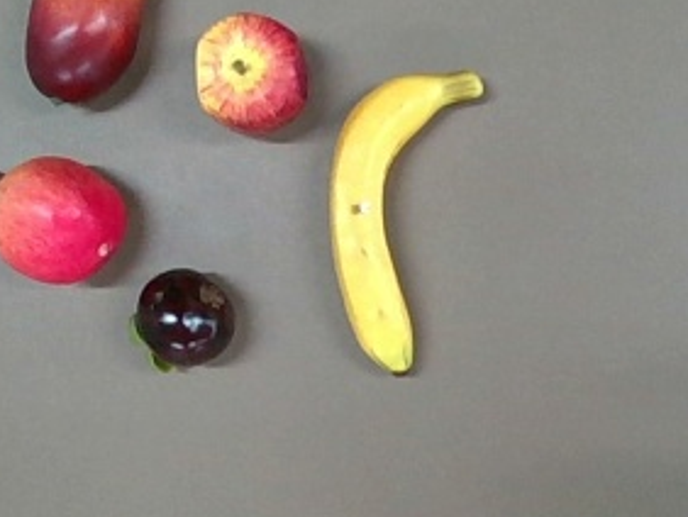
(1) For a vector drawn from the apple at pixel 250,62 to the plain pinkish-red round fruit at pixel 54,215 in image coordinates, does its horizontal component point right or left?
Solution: left
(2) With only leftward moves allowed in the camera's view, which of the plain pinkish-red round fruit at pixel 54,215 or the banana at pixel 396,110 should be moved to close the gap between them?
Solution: the banana
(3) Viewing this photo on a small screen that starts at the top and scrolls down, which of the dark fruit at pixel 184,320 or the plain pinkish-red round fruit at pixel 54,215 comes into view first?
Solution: the plain pinkish-red round fruit
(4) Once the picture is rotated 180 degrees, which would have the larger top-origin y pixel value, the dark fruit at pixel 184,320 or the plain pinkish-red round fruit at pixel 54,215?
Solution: the plain pinkish-red round fruit
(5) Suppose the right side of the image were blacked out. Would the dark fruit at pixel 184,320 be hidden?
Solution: no
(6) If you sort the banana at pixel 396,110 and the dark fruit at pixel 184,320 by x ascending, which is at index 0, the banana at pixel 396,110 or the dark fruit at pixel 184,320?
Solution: the dark fruit
